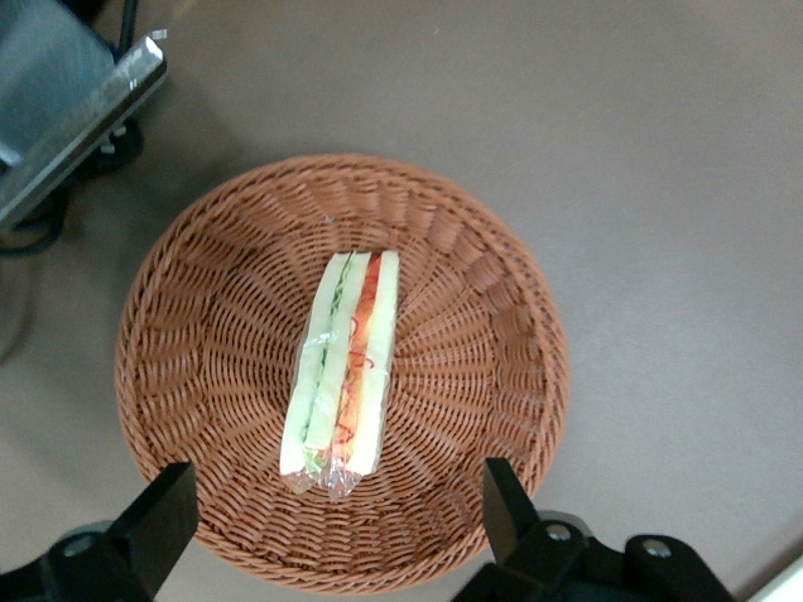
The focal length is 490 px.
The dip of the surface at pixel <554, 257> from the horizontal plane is 0 deg.
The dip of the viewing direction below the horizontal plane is 83 deg.
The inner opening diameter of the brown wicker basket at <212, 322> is 27.0 cm.
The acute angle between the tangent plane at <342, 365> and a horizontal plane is 44 deg.
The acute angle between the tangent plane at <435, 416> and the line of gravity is 85 deg.
